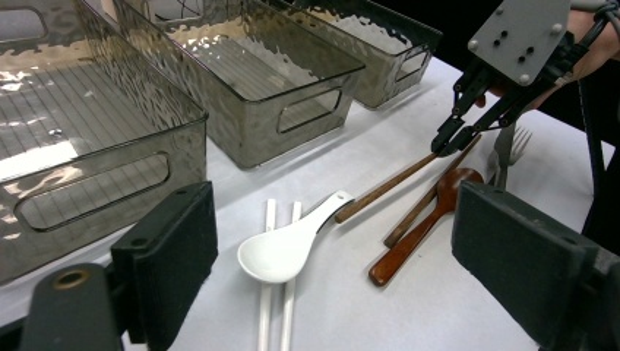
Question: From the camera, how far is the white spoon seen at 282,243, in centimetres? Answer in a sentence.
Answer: The z-distance from the camera to the white spoon seen at 282,243 is 24 centimetres.

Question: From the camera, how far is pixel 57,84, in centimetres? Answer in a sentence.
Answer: The z-distance from the camera to pixel 57,84 is 33 centimetres.

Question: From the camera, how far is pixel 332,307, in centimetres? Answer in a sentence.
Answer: The z-distance from the camera to pixel 332,307 is 22 centimetres.

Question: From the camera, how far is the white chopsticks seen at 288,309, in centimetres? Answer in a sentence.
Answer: The z-distance from the camera to the white chopsticks seen at 288,309 is 21 centimetres.

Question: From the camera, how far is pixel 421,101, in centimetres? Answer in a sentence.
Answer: The z-distance from the camera to pixel 421,101 is 46 centimetres.

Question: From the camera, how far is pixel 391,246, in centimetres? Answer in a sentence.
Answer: The z-distance from the camera to pixel 391,246 is 27 centimetres.

